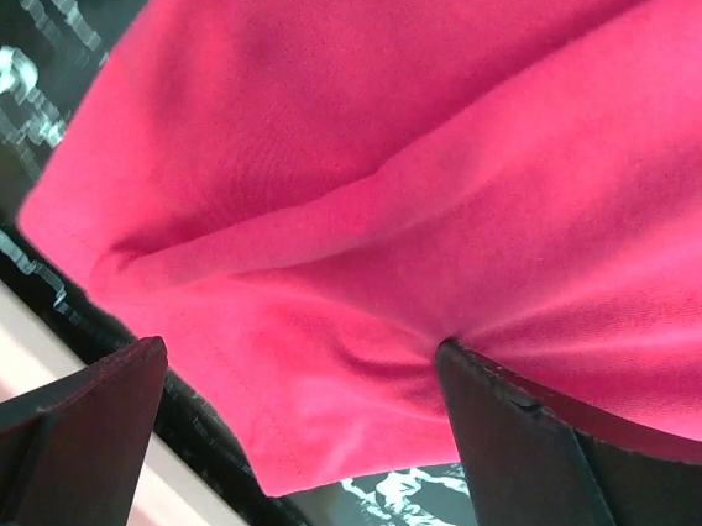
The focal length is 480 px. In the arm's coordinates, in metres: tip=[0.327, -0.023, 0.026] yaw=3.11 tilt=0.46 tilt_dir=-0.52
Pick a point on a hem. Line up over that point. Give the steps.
Hem: at (302, 362)
Where the gripper would land: (316, 331)
Offset right in the picture ≈ -0.004 m
Offset up in the picture ≈ -0.014 m
Picture right, in the arm's axes = (cos(yaw), sin(yaw)) = (cos(3.11), sin(3.11)) = (-1.000, 0.032)
Picture up, in the arm's axes = (-sin(yaw), cos(yaw)) = (-0.032, -1.000)
Move = offset right × picture right + offset up × picture up = -0.004 × (-1.000, 0.032) + (-0.014) × (-0.032, -1.000) = (0.004, 0.014) m
Target = tip + move = (0.327, -0.023) + (0.004, 0.014) = (0.331, -0.009) m
Distance to move = √(0.004² + 0.014²) = 0.015 m
Lined up already (within 0.02 m)? 0.015 < 0.02, so yes
